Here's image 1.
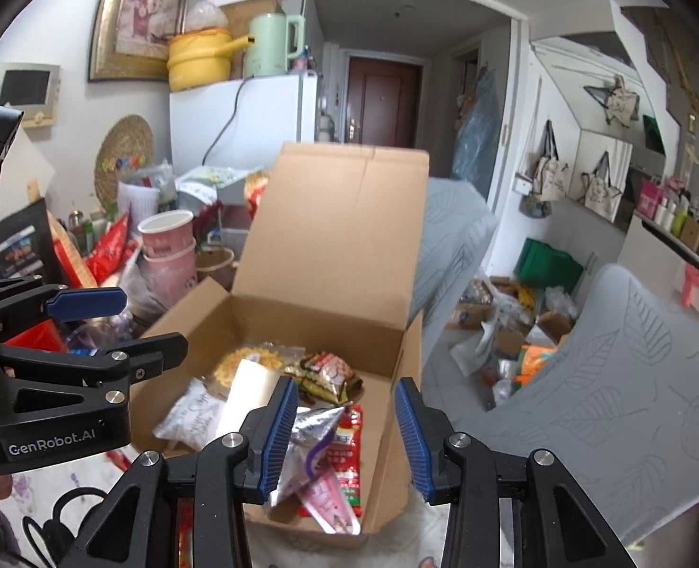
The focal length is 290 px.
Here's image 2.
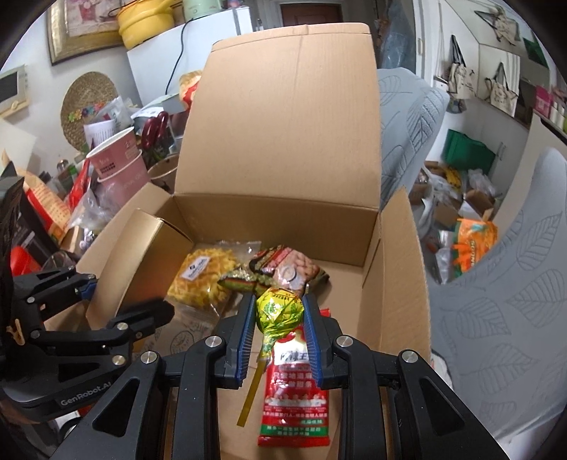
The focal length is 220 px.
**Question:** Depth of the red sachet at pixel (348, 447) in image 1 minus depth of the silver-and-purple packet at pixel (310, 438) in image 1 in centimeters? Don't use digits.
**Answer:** five centimetres

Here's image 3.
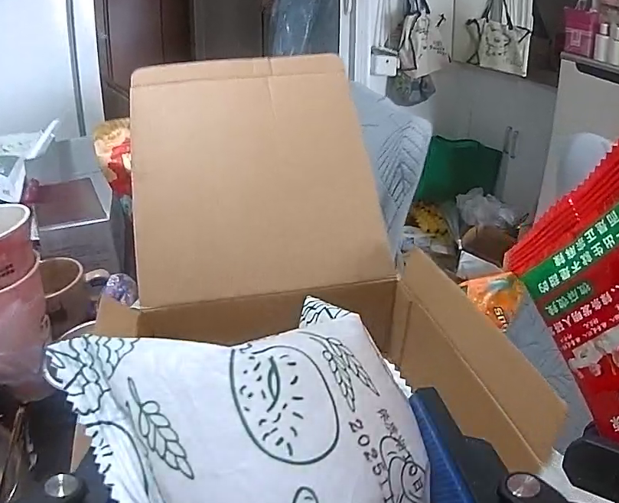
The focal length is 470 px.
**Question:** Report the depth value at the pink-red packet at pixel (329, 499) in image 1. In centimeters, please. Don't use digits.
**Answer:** twenty-one centimetres

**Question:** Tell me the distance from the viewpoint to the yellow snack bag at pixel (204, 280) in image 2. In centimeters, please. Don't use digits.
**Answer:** twenty-one centimetres

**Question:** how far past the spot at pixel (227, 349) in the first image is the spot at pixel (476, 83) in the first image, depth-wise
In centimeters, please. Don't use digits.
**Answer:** one hundred twenty-three centimetres

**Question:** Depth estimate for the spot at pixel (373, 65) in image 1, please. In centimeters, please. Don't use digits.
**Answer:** two hundred eighty-seven centimetres

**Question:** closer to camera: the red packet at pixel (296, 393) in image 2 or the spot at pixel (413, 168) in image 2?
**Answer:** the red packet at pixel (296, 393) in image 2

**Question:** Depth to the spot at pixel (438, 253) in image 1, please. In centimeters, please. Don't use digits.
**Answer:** fifty-two centimetres

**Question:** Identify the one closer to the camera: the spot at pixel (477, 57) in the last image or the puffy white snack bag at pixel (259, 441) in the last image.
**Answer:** the puffy white snack bag at pixel (259, 441) in the last image

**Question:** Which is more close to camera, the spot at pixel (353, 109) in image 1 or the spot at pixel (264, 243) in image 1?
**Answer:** the spot at pixel (264, 243) in image 1

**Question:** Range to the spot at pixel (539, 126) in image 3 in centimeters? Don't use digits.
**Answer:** one hundred eighty-five centimetres

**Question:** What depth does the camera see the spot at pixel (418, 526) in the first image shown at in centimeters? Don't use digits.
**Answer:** twenty centimetres

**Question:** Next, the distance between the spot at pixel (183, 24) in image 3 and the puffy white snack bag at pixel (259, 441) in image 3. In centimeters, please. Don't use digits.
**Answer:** three hundred ninety-four centimetres

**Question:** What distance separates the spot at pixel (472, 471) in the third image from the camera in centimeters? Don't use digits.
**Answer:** eight centimetres

